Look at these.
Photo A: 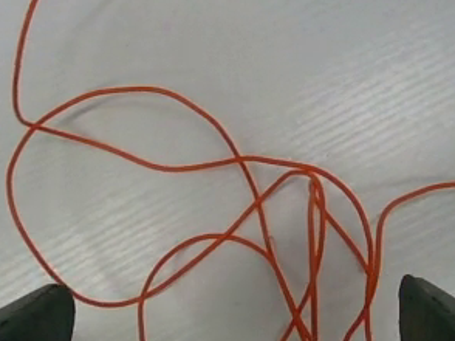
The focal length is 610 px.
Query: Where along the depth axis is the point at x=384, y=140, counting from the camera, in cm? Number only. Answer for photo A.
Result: 22.9
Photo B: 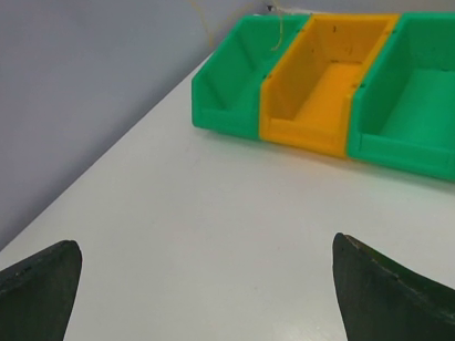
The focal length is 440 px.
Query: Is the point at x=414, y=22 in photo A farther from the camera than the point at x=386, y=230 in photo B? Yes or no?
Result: no
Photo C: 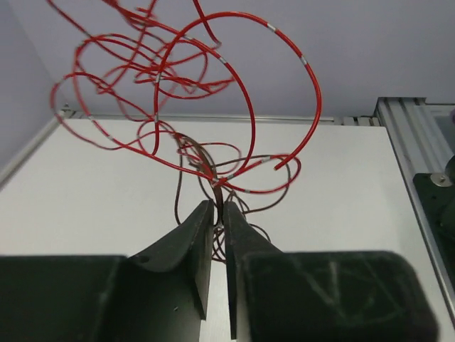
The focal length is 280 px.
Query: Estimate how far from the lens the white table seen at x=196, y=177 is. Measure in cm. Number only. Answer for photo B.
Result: 60.4
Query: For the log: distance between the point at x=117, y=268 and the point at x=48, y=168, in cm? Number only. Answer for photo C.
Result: 59.9
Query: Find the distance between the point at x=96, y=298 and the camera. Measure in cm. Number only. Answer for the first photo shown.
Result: 23.7
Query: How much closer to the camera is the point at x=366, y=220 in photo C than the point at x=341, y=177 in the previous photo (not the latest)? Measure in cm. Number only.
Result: 10.9
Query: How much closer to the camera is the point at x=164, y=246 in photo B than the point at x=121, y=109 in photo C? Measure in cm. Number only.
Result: 13.3
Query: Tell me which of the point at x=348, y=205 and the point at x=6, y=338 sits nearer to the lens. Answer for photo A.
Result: point at x=6, y=338
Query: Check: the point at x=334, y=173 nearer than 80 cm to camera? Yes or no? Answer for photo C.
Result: yes
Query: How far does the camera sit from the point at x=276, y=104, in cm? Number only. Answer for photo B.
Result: 55.8
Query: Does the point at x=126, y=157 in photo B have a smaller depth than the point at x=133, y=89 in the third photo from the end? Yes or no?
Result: no
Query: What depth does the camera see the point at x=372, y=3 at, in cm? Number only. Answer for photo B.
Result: 65.9
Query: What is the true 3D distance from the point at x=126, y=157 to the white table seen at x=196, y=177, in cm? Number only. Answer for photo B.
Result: 15.5
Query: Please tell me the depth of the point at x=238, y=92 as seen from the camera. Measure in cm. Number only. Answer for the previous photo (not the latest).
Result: 67.3
